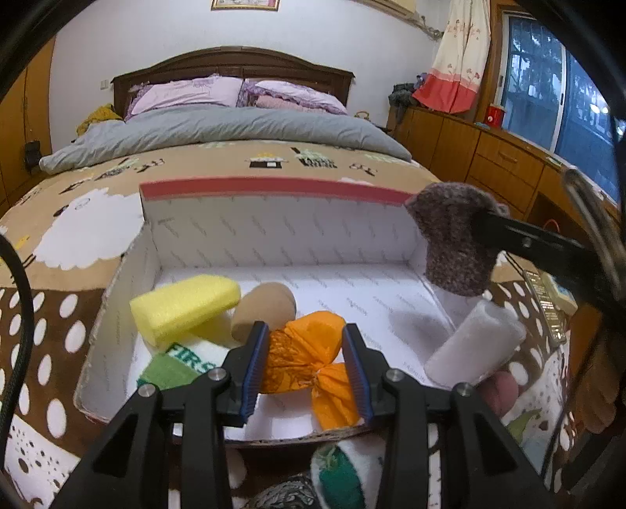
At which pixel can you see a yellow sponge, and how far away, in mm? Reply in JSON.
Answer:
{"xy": [184, 305], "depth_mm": 128}

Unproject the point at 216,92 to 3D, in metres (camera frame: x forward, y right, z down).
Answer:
(1.054, -0.500, -1.018)

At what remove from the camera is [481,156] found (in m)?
1.09

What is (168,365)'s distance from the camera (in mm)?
105

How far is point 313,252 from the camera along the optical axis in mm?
233

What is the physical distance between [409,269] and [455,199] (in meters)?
0.15

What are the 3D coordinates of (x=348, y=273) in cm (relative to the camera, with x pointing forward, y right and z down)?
(23.7, 4.5, 0.6)

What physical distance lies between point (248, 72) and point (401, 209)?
2040 millimetres

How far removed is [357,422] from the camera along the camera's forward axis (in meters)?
0.09

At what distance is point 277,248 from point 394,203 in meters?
0.12

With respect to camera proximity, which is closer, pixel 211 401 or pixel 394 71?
pixel 211 401

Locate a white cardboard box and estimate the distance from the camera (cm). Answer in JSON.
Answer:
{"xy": [282, 235], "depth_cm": 21.4}

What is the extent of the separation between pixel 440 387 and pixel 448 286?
0.08 m

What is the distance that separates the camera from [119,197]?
1.099 ft

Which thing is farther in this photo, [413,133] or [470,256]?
[413,133]

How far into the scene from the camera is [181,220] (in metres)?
0.18

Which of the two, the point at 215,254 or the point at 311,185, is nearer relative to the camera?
the point at 311,185

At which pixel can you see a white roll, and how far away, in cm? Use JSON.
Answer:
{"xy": [475, 345], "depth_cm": 11.2}

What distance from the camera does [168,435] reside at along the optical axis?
58 millimetres

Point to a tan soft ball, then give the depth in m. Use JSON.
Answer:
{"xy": [264, 309], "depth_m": 0.144}

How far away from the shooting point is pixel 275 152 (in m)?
0.64
